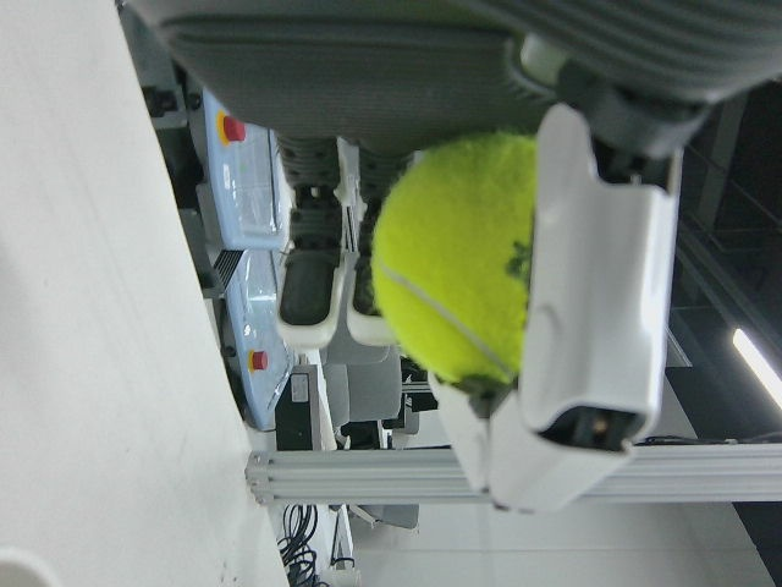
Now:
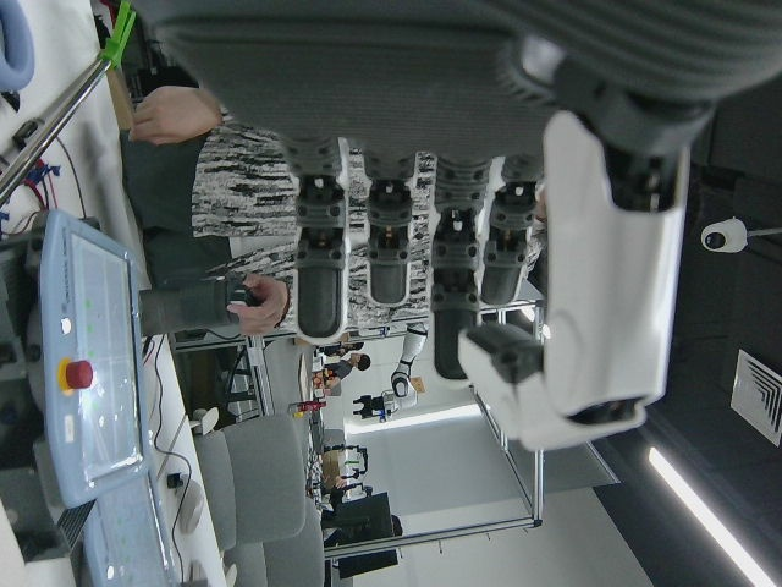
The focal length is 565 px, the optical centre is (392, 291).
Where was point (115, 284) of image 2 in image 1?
hidden
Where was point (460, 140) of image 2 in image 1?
on the gripper
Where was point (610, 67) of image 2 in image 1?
on the gripper
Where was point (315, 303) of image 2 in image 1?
moved
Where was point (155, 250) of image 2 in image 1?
hidden
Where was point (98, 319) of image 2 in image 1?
hidden
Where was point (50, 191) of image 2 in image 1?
out of view
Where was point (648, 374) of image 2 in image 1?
on the gripper
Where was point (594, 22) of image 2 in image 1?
on the gripper
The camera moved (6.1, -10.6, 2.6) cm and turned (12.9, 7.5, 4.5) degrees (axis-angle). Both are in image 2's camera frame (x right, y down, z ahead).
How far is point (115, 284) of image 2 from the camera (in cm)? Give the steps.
Match in image 1: hidden, so can't triangulate
Depth ≈ 72.6 cm
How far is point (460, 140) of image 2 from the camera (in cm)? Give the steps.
Match in image 1: it moves with the camera, so can't triangulate
Depth ≈ 10.1 cm
